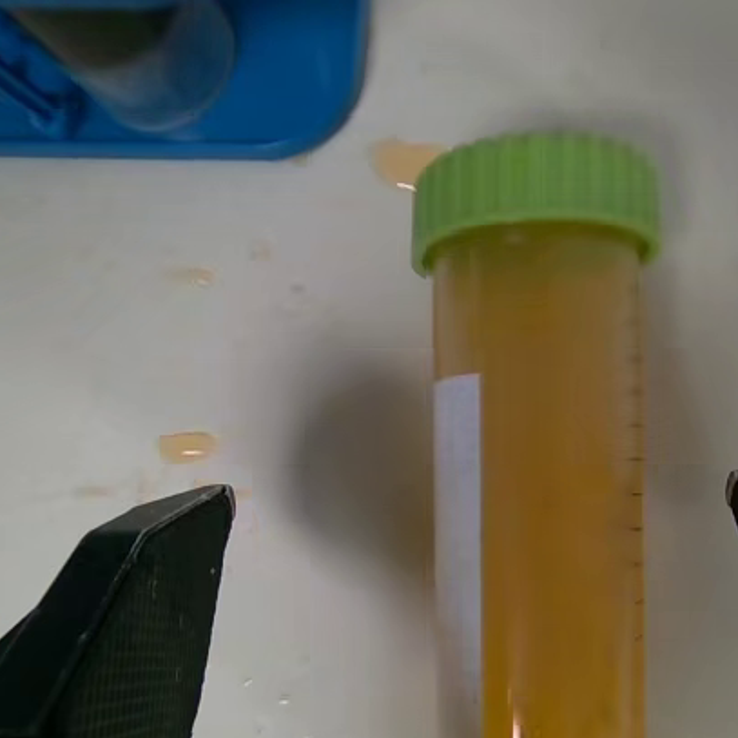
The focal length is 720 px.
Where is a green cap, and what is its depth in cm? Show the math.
Pixel: (593, 180)
Edges: (414, 207), (657, 192)
Size in pixels = sqrt((657 - 414)^2 + (207 - 192)^2) = 243 px
Physical size: about 3.5 cm
Distance = focal length * physical size / size in pixels = 720 * 3.5 / 243 = 10.4 cm
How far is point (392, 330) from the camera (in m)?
0.124
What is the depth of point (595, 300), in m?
0.095
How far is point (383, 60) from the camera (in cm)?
12.8
